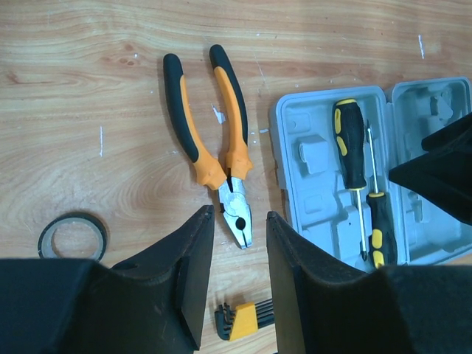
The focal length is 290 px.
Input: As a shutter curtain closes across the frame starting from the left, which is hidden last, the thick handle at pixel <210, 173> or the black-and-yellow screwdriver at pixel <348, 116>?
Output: The black-and-yellow screwdriver
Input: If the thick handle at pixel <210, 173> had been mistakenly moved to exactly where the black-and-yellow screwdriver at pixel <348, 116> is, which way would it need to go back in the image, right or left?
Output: Left
